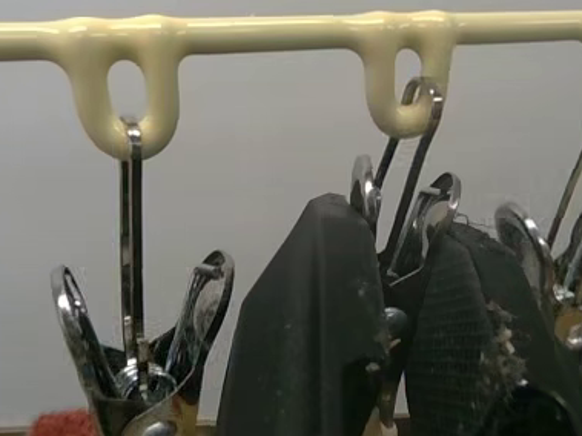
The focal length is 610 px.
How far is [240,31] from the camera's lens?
0.117 metres

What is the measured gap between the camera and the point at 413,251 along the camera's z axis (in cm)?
9.2

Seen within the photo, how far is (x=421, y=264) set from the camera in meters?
0.089

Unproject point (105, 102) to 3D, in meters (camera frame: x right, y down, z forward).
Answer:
(-0.034, -0.022, 0.113)

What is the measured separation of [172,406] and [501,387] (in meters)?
0.073

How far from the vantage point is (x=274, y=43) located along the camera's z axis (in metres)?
0.122

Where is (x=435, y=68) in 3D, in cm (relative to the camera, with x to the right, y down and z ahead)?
(3.2, -3.4, 13.2)

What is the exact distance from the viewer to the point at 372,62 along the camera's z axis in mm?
129

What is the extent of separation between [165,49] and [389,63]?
0.048 metres

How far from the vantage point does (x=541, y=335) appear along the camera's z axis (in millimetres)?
68

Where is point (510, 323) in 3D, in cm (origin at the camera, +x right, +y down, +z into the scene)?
(2.6, 1.2, 6.9)

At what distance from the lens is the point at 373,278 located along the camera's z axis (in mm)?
73

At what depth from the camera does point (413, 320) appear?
3.49 inches

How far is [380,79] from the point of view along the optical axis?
13.0 cm
